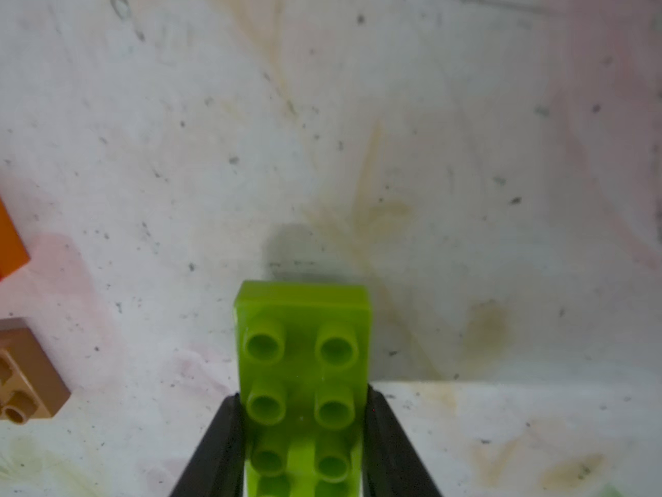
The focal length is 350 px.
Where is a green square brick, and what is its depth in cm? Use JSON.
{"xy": [304, 324], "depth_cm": 7.9}
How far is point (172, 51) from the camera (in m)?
0.077
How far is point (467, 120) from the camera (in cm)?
7.3
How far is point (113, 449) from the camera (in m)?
0.145
